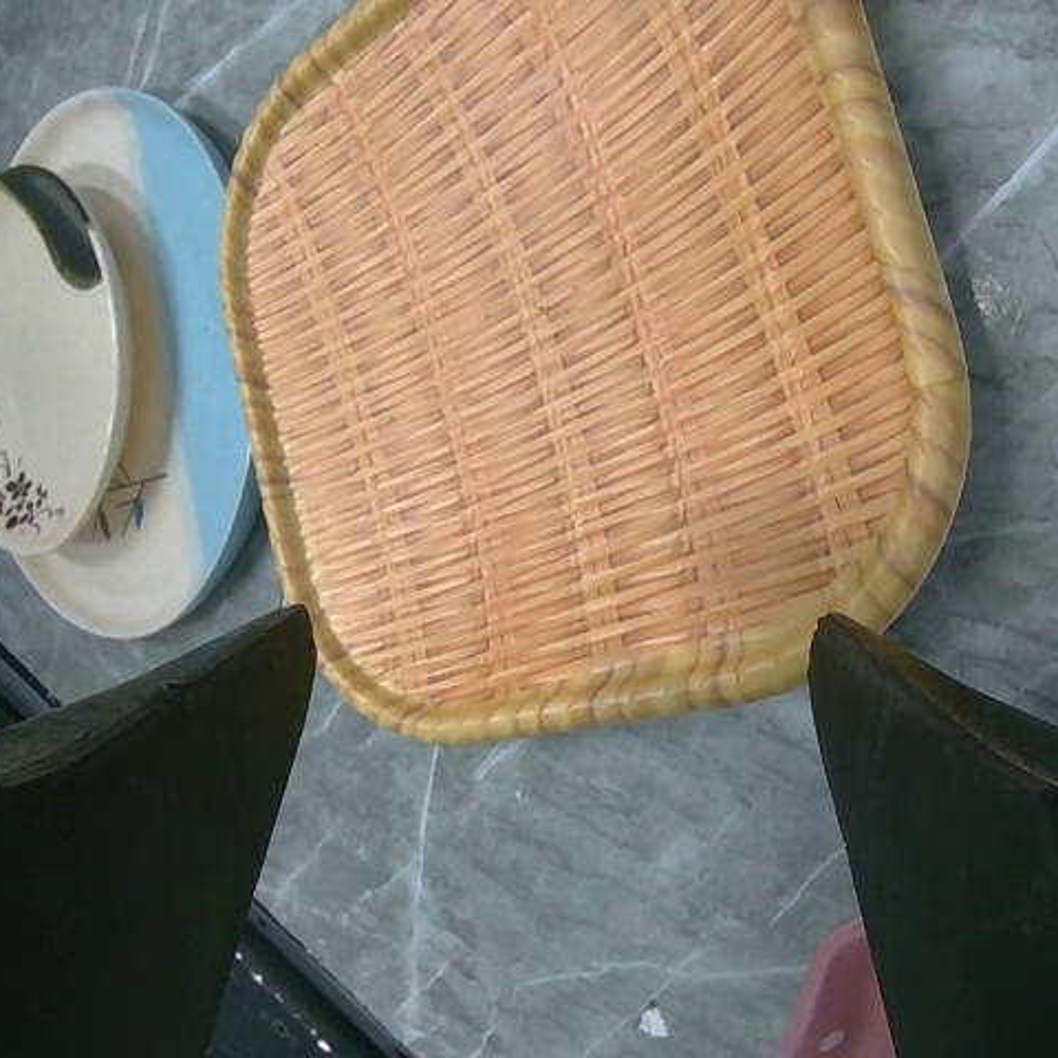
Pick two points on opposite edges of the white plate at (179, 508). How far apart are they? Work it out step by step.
Real size ≈ 20.1 cm
Edges: (134, 91), (140, 635)
Size in pixels = √((140 − 134)² + (635 − 91)²) = 544 px
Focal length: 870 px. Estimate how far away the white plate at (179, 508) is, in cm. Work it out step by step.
Distance = focal length × real size / size in pixels = 870 × 20.1 / 544 = 32.1 cm
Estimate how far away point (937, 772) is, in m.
0.093
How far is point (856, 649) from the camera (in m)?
0.124
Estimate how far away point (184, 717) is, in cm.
10.3
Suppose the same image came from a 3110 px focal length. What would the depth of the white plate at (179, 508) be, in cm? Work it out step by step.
Distance = focal length × real size / size in pixels = 3110 × 20.1 / 544 = 114.9 cm
